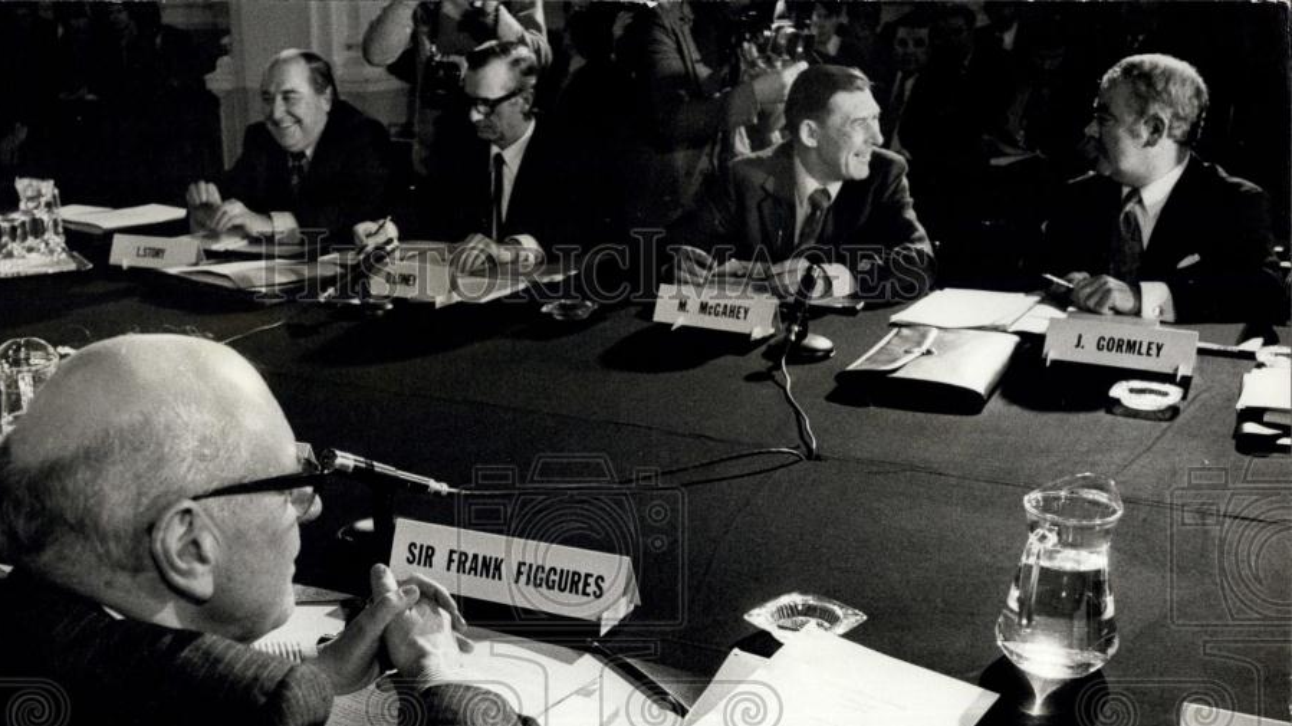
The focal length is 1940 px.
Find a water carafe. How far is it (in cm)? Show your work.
Location: (1064, 584)
Opposite edges: (1038, 705), (1084, 472)
Span in pixels = √((1084 − 1038)² + (705 − 472)²) = 237 px
Real span ≈ 21.6 cm
Distance = focal length × real span ÷ span in pixels = 1940 × 21.6 ÷ 237 = 176.8 cm
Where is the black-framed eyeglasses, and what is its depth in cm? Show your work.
Location: (288, 483)
Opposite edges: (190, 498), (328, 475)
Span in pixels = √((328 − 190)² + (498 − 475)²) = 140 px
Real span ≈ 11.8 cm
Distance = focal length × real span ÷ span in pixels = 1940 × 11.8 ÷ 140 = 163.5 cm
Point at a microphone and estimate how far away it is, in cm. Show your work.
Location: (381, 472)
Opposite edges: (321, 456), (453, 490)
Span in pixels = √((453 − 321)² + (490 − 456)²) = 136 px
Real span ≈ 12.9 cm
Distance = focal length × real span ÷ span in pixels = 1940 × 12.9 ÷ 136 = 184.0 cm
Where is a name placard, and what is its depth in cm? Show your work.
Location: (519, 571)
Opposite edges: (395, 545), (637, 597)
Span in pixels = √((637 − 395)² + (597 − 545)²) = 248 px
Real span ≈ 24.0 cm
Distance = focal length × real span ÷ span in pixels = 1940 × 24.0 ÷ 248 = 187.7 cm
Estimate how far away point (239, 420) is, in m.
1.578
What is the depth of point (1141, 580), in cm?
201.2
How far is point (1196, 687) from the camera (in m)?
1.777
